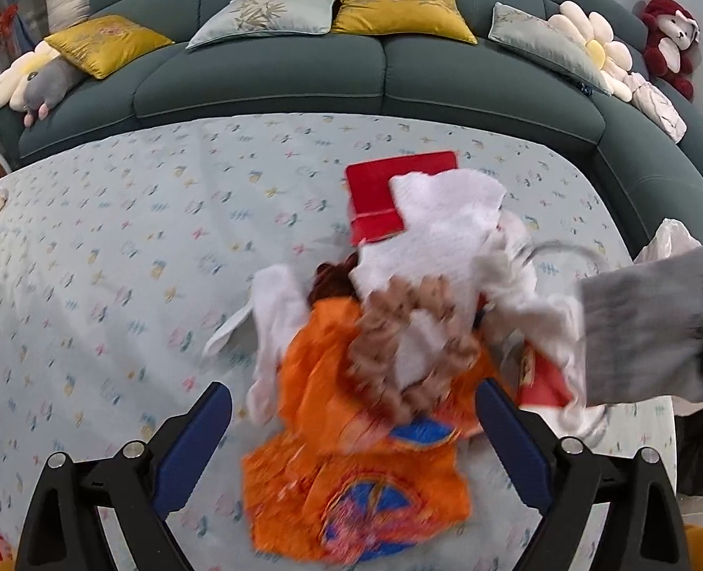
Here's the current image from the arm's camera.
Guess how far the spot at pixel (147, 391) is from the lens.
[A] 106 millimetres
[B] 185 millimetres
[B]
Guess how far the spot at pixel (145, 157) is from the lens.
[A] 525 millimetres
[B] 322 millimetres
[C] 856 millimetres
[B]
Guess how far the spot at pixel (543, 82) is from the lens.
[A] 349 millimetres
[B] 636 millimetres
[B]
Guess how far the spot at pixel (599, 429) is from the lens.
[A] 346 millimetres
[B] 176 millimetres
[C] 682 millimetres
[B]
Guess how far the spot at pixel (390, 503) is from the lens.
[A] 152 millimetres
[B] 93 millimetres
[A]
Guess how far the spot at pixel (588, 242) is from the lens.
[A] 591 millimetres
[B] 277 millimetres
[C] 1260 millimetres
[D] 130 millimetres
[B]
